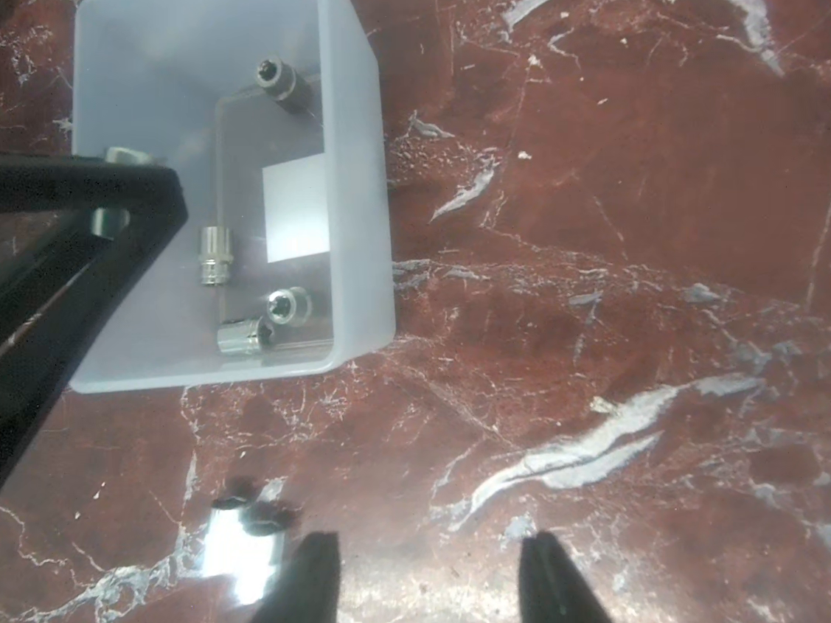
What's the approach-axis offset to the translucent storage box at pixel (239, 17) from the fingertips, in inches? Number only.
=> 6.7
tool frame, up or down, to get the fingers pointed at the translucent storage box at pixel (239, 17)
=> up
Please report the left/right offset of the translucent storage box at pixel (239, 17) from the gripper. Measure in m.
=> left: 0.080
